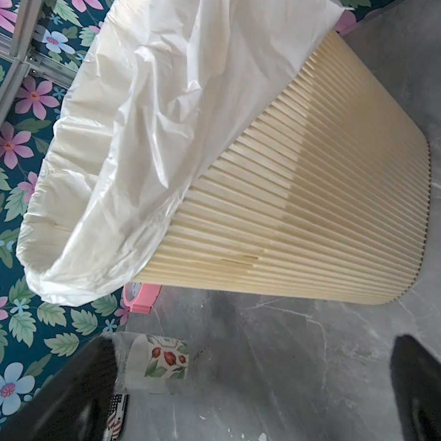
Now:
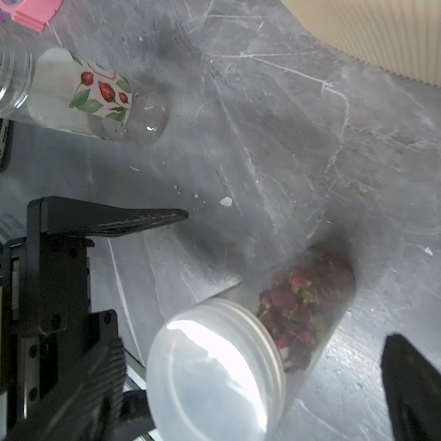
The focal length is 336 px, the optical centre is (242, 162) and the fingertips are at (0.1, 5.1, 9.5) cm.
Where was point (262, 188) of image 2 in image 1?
[284, 418]
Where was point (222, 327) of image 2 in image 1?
out of view
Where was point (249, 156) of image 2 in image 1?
[271, 389]
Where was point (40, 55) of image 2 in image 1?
[133, 342]
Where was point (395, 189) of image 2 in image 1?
[369, 399]
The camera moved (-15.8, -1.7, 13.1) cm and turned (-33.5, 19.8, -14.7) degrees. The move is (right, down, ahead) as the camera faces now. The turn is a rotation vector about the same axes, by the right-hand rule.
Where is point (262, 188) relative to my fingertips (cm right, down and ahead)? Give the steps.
Same point in image 1: (284, 418)
Lens distortion: small
With the camera's turn undone = (284, 418) rotated by (33.5, -19.8, 14.7) degrees = (135, 177)
Disparity in x = 135 - 262 = -127 px
Pixels from centre = 135 - 242 = -107 px
Depth = (focal length * move right - pixels from centre * move ahead) / disparity = (336 * (-15.8) - (-107) * 13.1) / (-127) = (-5308.8 - (-1401.7)) / (-127) = -3907.1 / (-127) = 30.8 cm
Right of the camera ~ 1.9 cm
Down from the camera ~ 2.1 cm
Offset = (right, down, depth) - fingertips = (1.9, 2.1, 30.8) - (0.1, 5.1, 9.5) = (1.8, -3.0, 21.3) cm
If I closed now, would that point be between the fingertips? no
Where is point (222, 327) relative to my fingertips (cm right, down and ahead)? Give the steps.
Same point in image 1: out of view, so can't triangulate
Depth ~ 13.2 cm
Right of the camera ~ -0.8 cm
Down from the camera ~ 6.0 cm
Offset = (right, down, depth) - fingertips = (-0.8, 6.0, 13.2) - (0.1, 5.1, 9.5) = (-0.9, 0.9, 3.7) cm
If I closed now, would that point be between the fingertips? no
